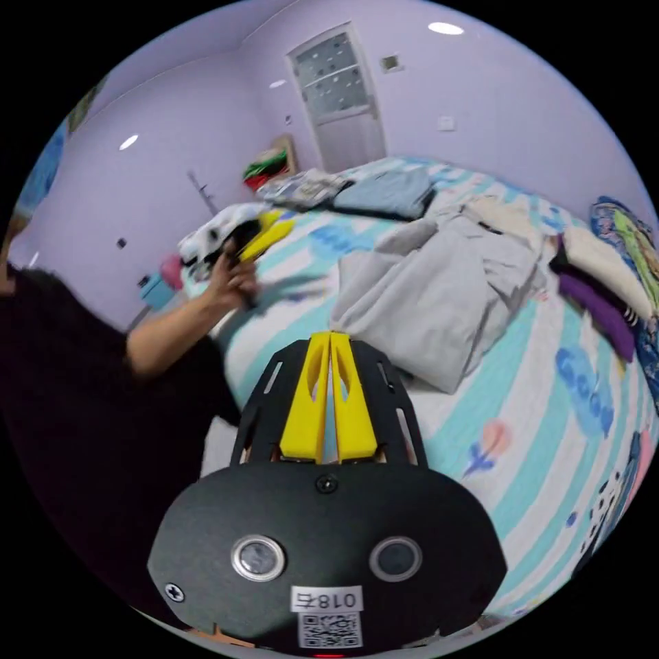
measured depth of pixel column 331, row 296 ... 33.3 centimeters.
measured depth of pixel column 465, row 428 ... 17.5 centimeters.
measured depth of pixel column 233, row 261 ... 27.6 centimeters.
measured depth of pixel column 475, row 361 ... 20.5 centimeters.
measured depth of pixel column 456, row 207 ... 37.6 centimeters.
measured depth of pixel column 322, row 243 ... 44.6 centimeters.
